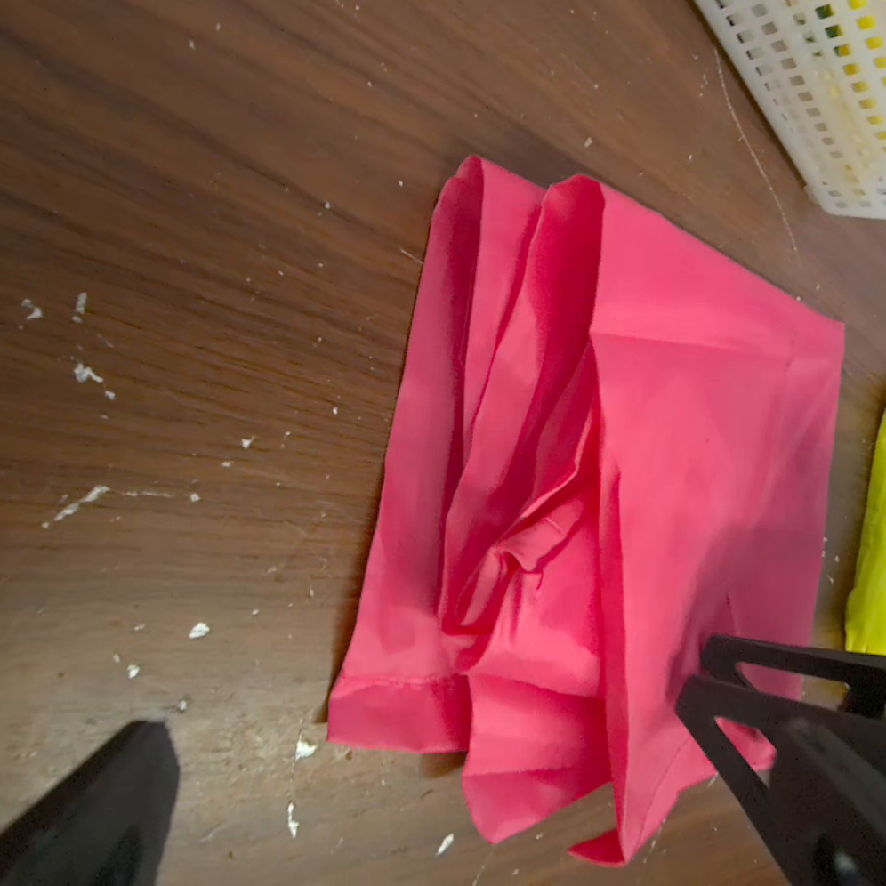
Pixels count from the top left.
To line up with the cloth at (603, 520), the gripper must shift right.
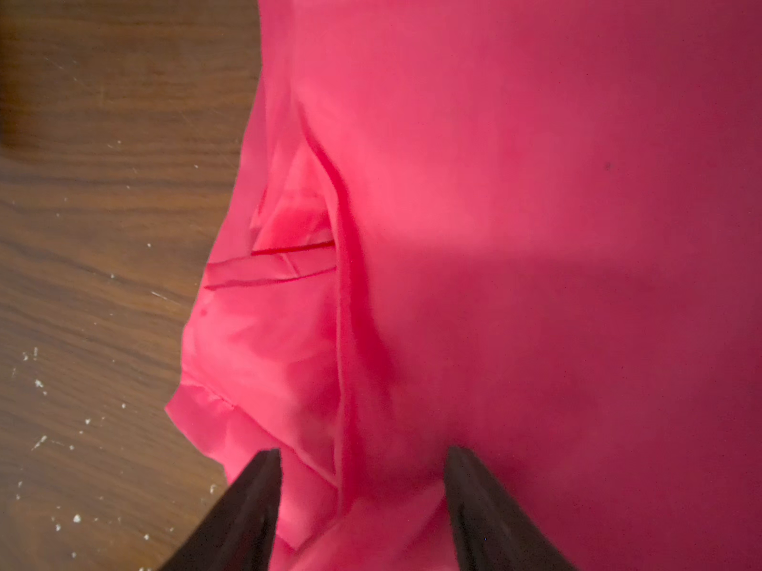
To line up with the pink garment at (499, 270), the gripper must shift right.
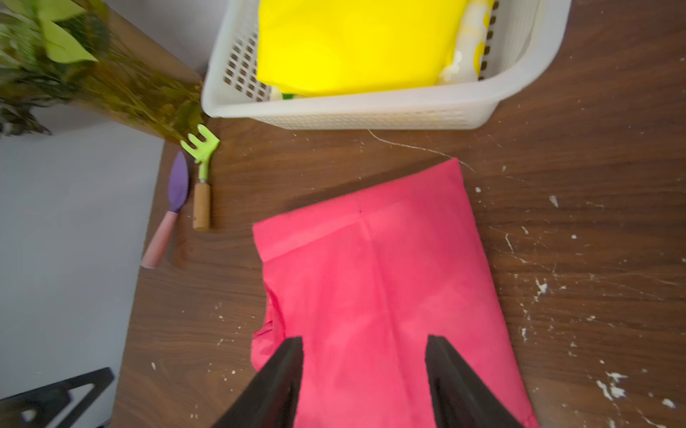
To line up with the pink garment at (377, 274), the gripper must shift right.
